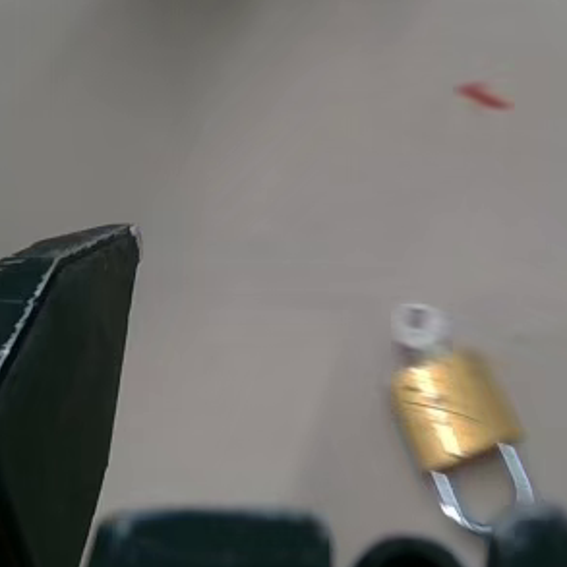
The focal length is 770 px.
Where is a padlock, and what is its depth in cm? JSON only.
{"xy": [455, 415], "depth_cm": 17.4}
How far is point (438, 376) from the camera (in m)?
0.179
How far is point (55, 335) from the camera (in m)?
0.070
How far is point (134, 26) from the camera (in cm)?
24.9
